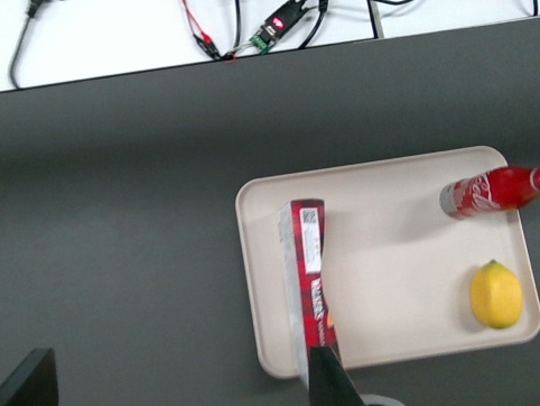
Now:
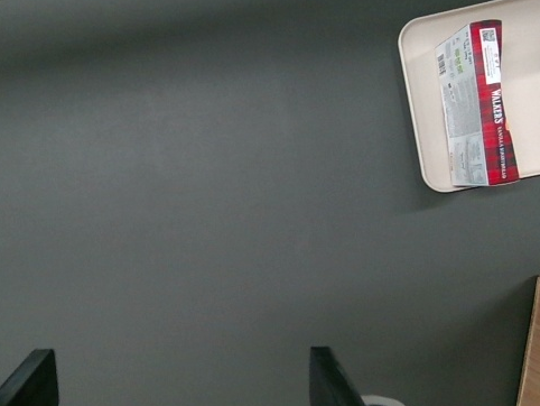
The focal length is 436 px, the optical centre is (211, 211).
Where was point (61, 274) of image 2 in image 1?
out of view
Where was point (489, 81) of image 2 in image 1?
[308, 268]
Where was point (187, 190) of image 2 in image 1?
out of view
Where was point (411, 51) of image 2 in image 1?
[250, 213]
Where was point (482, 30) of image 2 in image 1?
[303, 210]
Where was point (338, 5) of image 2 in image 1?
[175, 158]
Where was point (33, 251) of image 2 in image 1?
out of view
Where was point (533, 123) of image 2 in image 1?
[380, 302]
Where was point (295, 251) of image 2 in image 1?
out of view
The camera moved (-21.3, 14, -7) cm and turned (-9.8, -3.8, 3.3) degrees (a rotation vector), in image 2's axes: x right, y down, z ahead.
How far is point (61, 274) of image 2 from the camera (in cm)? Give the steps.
Same point in image 1: out of view, so can't triangulate
Depth by eye ≈ 73.5 cm
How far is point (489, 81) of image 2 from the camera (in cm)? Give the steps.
Same point in image 1: (308, 268)
Lens distortion: small
Corrected for the turn = (308, 268) rotated by (9.8, 3.8, -3.3) degrees = (339, 187)
Shift in x = 339 - 489 = -150 px
Pixels from centre = 339 - 211 = 128 px
Depth = (focal length · move right - pixels from centre · move ahead) / shift = (436 · (-21.3) - 128 · (-7)) / (-150) = (-9286.8 - (-896)) / (-150) = -8390.8 / (-150) = 55.9 cm
